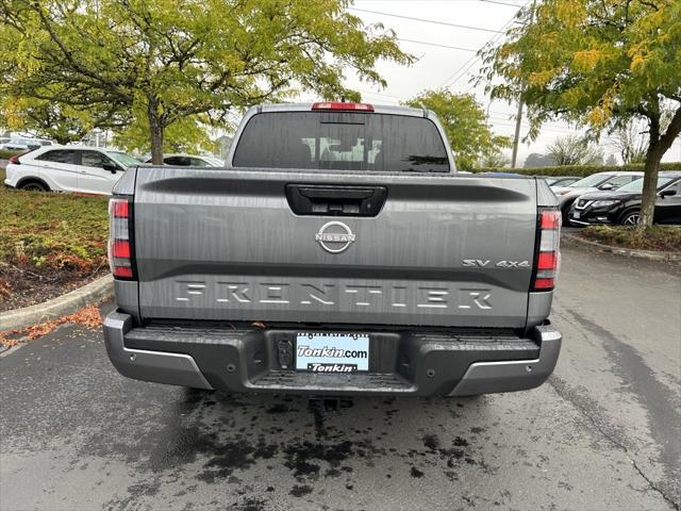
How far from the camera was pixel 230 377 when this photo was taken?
233 cm

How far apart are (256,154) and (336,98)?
8037 mm

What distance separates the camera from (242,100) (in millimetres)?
10133

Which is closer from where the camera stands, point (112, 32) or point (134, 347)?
point (134, 347)

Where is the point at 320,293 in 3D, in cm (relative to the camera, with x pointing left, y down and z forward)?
(9, 18, 234)

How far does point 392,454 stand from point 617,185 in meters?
13.5

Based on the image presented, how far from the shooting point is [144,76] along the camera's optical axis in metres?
9.48

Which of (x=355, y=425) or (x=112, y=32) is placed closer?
(x=355, y=425)

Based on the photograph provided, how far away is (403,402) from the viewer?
3471 mm

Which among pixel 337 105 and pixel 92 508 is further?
pixel 337 105

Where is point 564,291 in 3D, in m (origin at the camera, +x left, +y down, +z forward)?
(-3.17, 0.50, 6.96)

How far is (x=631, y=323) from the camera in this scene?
554 cm

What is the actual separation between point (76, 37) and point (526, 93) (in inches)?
329

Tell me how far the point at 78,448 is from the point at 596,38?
8817 mm

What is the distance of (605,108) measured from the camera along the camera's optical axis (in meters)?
7.62

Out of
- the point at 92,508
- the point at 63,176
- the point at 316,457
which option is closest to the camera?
the point at 92,508

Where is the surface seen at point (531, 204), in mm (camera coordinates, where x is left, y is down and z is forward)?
(-891, -236, 2293)

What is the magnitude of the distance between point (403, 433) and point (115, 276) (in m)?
1.91

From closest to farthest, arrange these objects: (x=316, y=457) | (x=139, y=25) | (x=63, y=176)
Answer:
(x=316, y=457), (x=139, y=25), (x=63, y=176)

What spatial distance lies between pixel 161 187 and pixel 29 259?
16.2 feet

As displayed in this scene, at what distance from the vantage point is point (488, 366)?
7.63ft

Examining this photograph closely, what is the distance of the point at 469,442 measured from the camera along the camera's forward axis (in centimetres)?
297

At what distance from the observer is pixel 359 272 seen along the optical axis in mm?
2312
